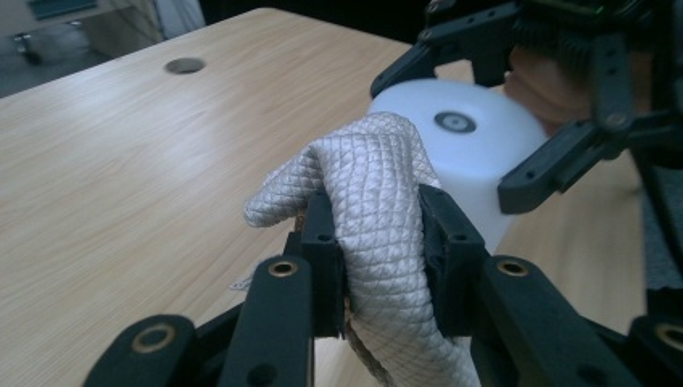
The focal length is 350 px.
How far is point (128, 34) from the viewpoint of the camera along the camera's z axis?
1.521m

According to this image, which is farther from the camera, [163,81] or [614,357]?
[163,81]

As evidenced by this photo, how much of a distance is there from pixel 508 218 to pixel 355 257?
3.81 inches

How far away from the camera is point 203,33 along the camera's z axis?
0.525 meters

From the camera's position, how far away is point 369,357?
9.4cm

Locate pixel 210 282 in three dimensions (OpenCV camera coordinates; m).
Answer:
(-0.086, 0.059, 0.229)

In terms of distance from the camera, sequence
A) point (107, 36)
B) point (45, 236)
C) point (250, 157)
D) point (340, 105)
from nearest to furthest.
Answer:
point (45, 236), point (250, 157), point (340, 105), point (107, 36)

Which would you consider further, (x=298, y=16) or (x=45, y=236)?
(x=298, y=16)

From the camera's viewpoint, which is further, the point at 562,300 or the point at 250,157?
the point at 250,157

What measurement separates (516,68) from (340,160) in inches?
6.08

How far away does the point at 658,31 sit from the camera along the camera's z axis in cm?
14.3

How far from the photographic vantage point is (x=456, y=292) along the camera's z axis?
0.076 m

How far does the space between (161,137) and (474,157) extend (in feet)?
1.001

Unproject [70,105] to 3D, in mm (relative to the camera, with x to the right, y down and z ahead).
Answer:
(-288, -93, 367)

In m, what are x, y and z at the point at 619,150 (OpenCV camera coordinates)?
(0.106, -0.016, 0.132)

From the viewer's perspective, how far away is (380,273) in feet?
0.254

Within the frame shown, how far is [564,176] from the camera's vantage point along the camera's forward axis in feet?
0.437

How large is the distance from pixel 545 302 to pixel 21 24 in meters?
1.844

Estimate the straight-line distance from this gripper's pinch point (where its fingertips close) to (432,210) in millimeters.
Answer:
29

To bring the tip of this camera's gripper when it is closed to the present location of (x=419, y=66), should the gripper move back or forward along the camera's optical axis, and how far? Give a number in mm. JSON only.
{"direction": "forward", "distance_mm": 78}

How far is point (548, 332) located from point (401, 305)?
0.031 meters

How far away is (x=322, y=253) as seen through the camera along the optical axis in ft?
0.249

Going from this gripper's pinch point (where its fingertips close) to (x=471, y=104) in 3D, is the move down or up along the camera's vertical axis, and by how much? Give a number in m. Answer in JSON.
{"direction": "up", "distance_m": 0.052}

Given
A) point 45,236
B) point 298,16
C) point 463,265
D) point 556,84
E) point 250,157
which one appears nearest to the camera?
point 463,265

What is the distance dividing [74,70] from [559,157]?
2078 millimetres

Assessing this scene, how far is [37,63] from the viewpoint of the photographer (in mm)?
1652

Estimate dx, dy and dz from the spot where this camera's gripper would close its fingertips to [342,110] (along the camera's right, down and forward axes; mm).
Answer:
(-9, -100, 275)
